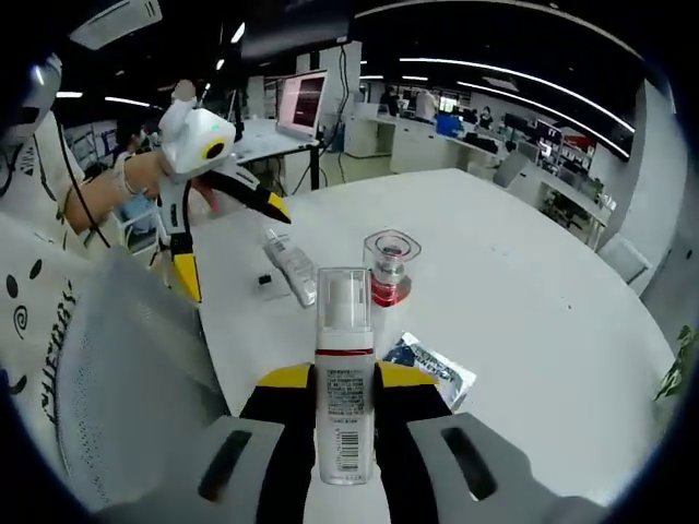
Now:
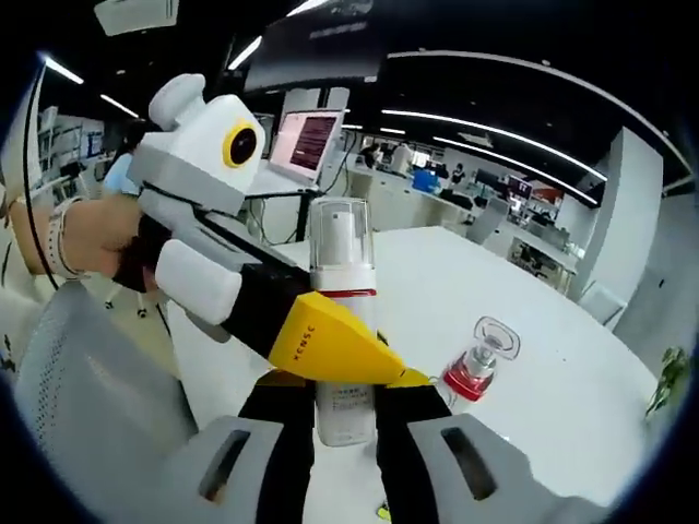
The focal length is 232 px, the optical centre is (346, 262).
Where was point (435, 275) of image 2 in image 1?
[434, 213]
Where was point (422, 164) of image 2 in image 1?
[449, 109]
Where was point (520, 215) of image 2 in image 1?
[553, 162]
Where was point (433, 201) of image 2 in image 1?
[458, 145]
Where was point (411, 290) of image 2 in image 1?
[404, 227]
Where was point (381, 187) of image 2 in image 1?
[405, 133]
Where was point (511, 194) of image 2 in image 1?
[542, 140]
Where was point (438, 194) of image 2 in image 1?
[462, 139]
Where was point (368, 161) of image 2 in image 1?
[392, 109]
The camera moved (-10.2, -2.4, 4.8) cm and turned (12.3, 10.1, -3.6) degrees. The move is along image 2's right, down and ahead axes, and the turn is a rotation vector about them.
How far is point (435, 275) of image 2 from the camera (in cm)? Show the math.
Match in image 1: (434, 213)
Lens distortion: too large to triangulate
Estimated depth: about 59.1 cm
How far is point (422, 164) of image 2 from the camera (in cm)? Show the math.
Match in image 1: (449, 109)
Lens distortion: too large to triangulate
Estimated depth: about 495.6 cm
